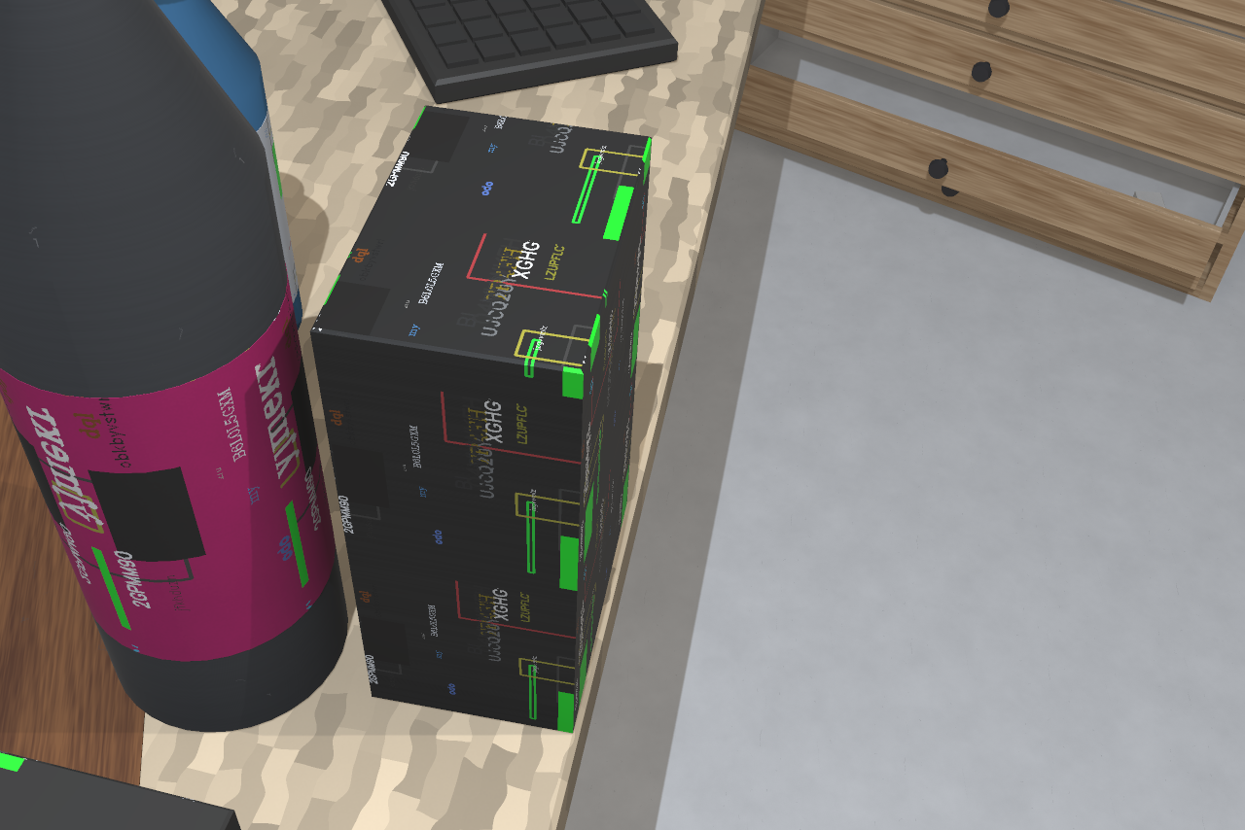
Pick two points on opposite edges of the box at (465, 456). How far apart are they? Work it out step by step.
True span ~ 18.6 cm
Opposite edges: (448, 709), (489, 114)
Apparent span = sqrt((489 - 448)**2 + (709 - 114)**2) = 596 px
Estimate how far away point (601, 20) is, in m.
0.701
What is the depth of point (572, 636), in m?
0.392
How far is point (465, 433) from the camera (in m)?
0.337
